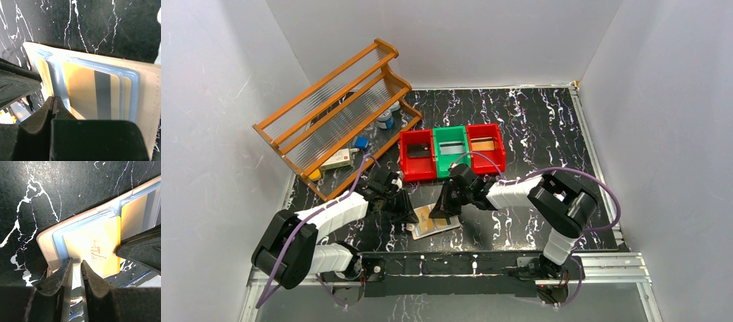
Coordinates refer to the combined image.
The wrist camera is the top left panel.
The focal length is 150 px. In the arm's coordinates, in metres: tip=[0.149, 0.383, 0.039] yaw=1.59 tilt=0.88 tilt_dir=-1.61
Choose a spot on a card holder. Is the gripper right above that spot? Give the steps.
Card holder: at (153, 97)
Where the gripper would land: (66, 90)
Gap right in the picture: about 0.068 m
Gap up in the picture: about 0.054 m (as if seen from straight overhead; perspective puts the point's pixel below the landing spot)
Picture right, in the arm's axes = (cos(yaw), sin(yaw)) = (cos(1.59), sin(1.59)) = (-0.019, 1.000)
Picture up, in the arm's axes = (-sin(yaw), cos(yaw)) = (-1.000, -0.019)
Move = gap right * picture right + gap up * picture up = 0.068 * (-0.019, 1.000) + 0.054 * (-1.000, -0.019) = (-0.055, 0.067) m
Goal = tip + move = (0.149, 0.383) + (-0.055, 0.067) = (0.094, 0.450) m
Length of the move = sqrt((-0.055)^2 + 0.067^2) = 0.087 m
Lined up (within 0.02 m)? 0.087 >= 0.02, so no
